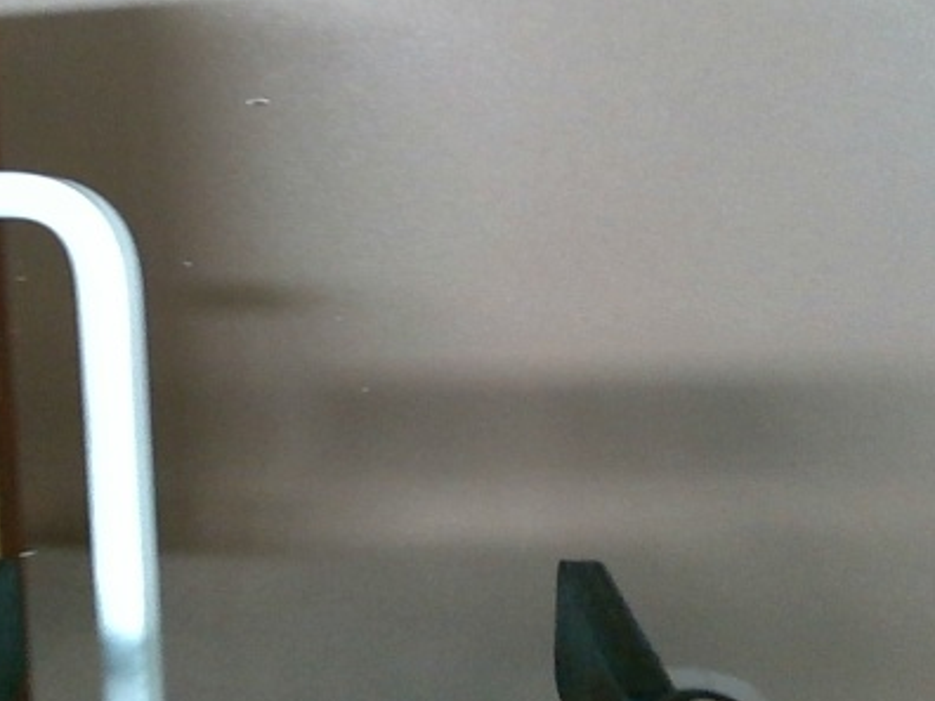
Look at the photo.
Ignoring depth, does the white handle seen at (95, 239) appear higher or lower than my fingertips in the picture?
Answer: higher
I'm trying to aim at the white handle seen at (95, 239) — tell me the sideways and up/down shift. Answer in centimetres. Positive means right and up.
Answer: [-3.1, 6.3]
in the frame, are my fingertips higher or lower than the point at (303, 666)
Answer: higher
